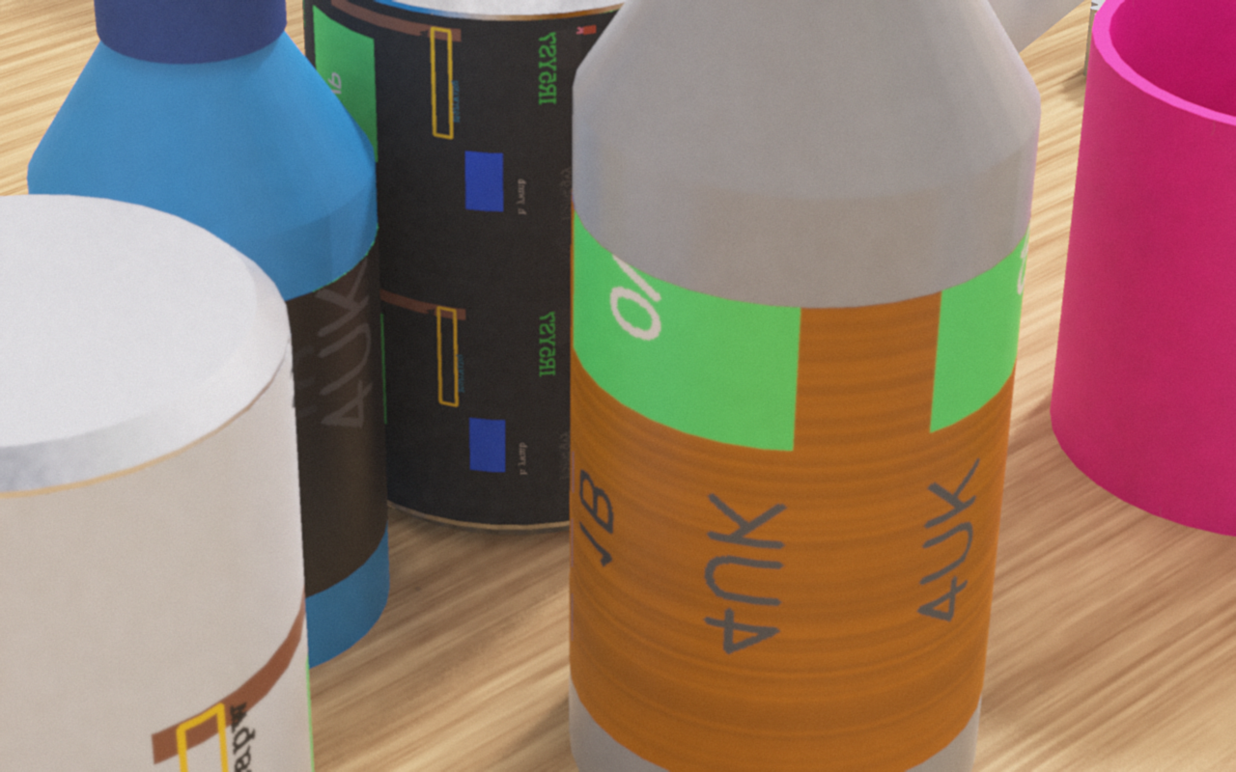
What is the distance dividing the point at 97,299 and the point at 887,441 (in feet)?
0.372

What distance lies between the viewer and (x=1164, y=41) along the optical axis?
543mm

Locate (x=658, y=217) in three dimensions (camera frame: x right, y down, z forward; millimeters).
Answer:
(6, -23, 390)

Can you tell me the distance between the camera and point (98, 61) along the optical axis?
443 mm

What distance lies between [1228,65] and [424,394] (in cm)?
17.5

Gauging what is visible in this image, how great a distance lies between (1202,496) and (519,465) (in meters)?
0.127

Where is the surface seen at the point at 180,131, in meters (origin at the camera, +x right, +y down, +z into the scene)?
(-0.068, -0.039, 0.435)

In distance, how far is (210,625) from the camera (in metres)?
0.365

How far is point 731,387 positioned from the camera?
398 millimetres

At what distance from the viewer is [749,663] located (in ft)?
1.383

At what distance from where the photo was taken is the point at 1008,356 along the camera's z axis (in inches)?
16.38

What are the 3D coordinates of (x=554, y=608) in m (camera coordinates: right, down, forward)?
(-0.011, 0.040, 0.500)

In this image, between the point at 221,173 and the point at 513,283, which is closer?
the point at 221,173

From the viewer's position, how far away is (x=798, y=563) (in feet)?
1.349

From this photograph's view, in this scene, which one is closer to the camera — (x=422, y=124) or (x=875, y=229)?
(x=875, y=229)

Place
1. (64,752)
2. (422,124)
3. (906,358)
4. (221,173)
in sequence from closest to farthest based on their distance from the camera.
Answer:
(64,752) → (906,358) → (221,173) → (422,124)

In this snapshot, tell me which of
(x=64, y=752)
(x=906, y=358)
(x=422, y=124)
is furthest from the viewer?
(x=422, y=124)

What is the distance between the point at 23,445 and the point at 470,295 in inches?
6.17

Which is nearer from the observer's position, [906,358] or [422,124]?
[906,358]

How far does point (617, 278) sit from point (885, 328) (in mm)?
39

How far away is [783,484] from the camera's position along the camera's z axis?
0.404m

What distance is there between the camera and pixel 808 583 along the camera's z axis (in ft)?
1.356

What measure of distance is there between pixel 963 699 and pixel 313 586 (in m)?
0.112
